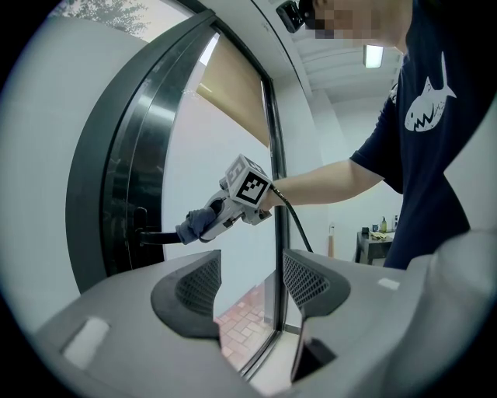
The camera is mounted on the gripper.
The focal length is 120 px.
what depth is the handle located at (155, 237) at
(A) 0.600 meters
(B) 0.328 meters
(C) 0.098 meters
(D) 0.179 meters
(D) 0.179 meters
Looking at this photo, what's the depth of the cloth located at (198, 224)?
(A) 1.141 meters
(B) 0.226 meters
(C) 0.387 meters
(D) 0.665 meters
(B) 0.226 meters
In this image, which is closer: the spot at (315, 144) or the spot at (186, 232)?
(A) the spot at (186, 232)
(B) the spot at (315, 144)
(A) the spot at (186, 232)
